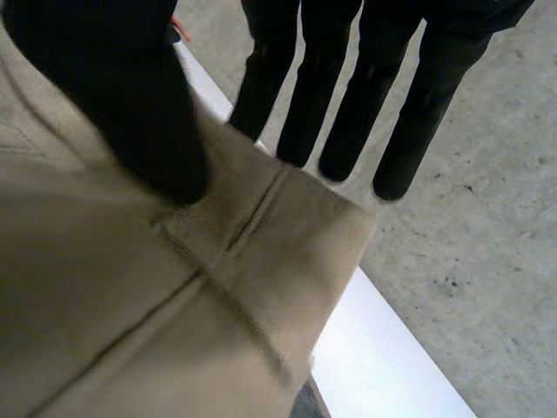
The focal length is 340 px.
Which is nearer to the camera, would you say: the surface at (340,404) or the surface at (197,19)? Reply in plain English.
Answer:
The closer one is the surface at (340,404).
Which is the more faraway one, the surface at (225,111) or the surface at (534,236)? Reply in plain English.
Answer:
The surface at (225,111) is deeper.
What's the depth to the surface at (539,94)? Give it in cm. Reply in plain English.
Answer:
The depth is 39.8 centimeters.
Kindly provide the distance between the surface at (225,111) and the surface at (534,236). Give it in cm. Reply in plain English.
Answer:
I get 43.9 centimeters.
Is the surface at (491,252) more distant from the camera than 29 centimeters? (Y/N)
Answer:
Y.
